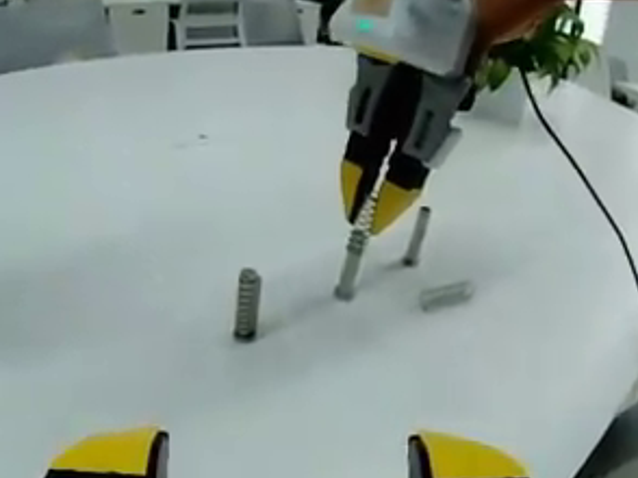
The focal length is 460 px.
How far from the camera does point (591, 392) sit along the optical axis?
31.2cm

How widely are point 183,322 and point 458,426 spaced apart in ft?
0.688

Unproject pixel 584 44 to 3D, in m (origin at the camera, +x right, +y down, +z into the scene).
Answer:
(0.560, -0.398, 0.780)

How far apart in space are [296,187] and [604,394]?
39.0cm

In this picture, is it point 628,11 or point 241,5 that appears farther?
point 628,11

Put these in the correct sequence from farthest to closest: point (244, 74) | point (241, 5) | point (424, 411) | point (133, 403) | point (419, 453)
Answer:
1. point (241, 5)
2. point (244, 74)
3. point (424, 411)
4. point (133, 403)
5. point (419, 453)

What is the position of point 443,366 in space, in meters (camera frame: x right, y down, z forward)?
(0.093, 0.094, 0.325)

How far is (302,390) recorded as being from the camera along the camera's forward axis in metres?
0.293

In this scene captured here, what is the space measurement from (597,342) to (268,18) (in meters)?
2.651

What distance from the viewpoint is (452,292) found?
15.23 inches

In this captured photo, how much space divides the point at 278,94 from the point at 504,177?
17.48 inches

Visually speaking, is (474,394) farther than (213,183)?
No

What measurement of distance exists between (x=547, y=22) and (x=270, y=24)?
211.4 cm

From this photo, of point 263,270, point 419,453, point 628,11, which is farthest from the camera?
point 628,11

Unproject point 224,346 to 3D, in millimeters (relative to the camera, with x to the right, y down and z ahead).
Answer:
(-66, 76, 314)

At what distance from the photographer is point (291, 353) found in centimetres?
31.9

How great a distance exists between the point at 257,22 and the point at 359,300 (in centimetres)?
258.5

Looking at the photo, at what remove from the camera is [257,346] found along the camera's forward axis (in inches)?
12.55

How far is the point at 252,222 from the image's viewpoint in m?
0.454

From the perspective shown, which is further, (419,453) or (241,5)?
(241,5)

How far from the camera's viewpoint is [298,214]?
0.479 meters

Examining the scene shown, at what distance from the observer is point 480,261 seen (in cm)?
45.1

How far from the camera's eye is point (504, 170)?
0.679 m
